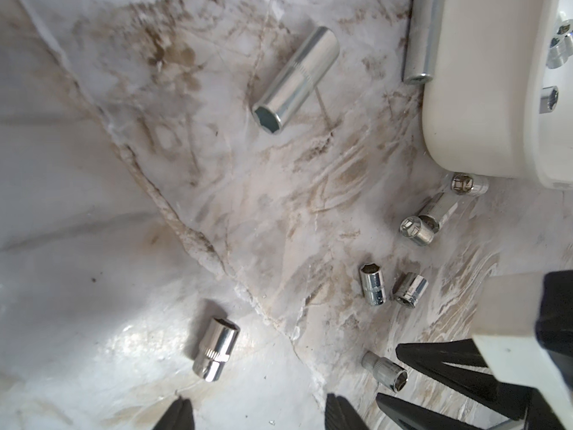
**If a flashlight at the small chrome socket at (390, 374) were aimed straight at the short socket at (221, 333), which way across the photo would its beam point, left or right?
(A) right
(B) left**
(B) left

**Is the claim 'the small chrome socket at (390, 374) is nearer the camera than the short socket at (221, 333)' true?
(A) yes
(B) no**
(B) no

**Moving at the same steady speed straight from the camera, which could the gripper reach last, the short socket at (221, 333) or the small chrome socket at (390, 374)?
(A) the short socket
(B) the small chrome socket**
(B) the small chrome socket

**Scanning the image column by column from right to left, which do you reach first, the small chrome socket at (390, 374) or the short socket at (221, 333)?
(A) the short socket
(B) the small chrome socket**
(B) the small chrome socket

